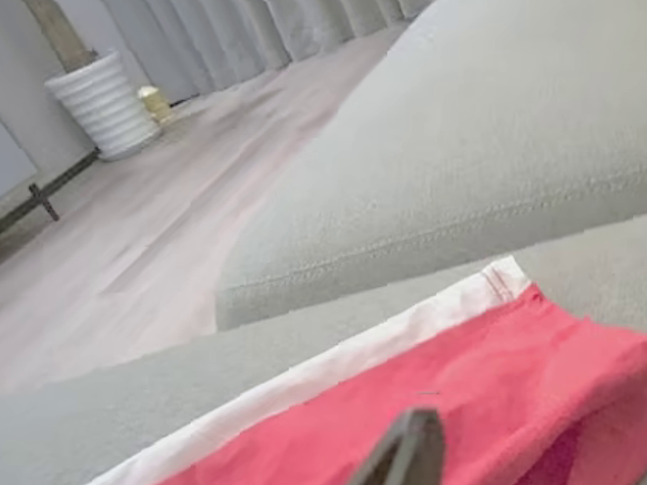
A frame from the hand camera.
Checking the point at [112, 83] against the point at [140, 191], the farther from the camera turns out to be the point at [112, 83].
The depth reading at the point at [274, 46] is 4.16 meters.
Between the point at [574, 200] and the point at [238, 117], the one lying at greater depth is the point at [238, 117].
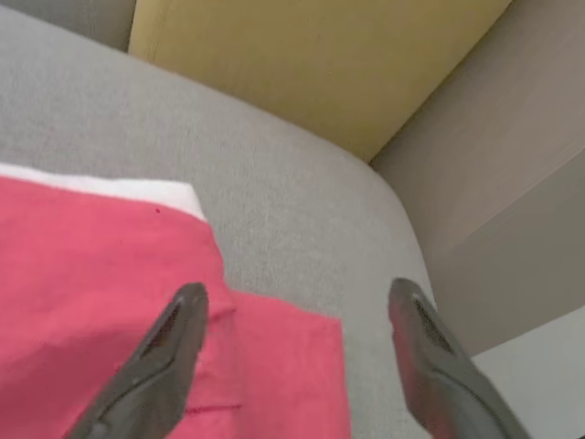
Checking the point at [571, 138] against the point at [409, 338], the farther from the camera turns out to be the point at [571, 138].
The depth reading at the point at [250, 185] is 0.34 meters.
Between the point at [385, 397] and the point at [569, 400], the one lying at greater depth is the point at [569, 400].
